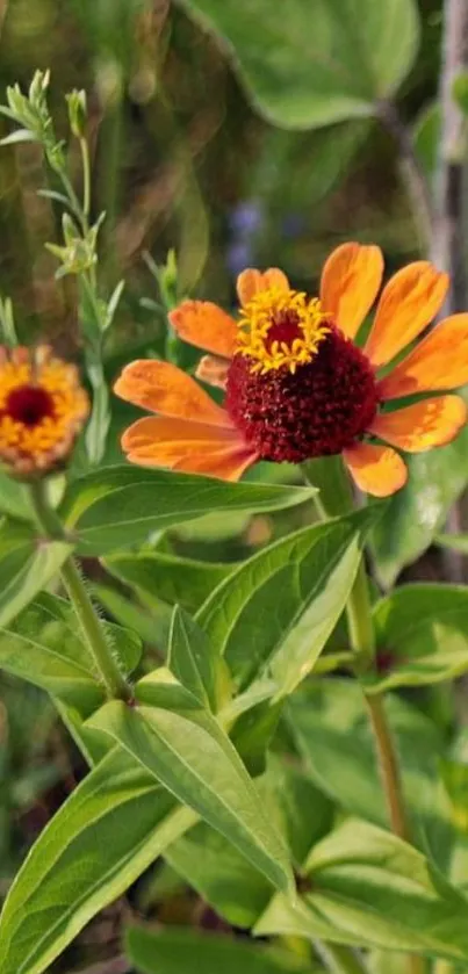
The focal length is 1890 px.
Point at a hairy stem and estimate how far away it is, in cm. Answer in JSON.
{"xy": [80, 599], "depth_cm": 24.3}
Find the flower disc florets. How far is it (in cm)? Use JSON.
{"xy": [304, 401], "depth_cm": 28.0}
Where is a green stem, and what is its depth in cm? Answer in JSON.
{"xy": [364, 635], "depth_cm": 29.9}
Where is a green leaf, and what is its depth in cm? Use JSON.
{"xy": [157, 503], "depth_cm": 24.4}
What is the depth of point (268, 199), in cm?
53.6
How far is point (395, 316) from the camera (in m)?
0.290
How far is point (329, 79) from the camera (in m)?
0.412
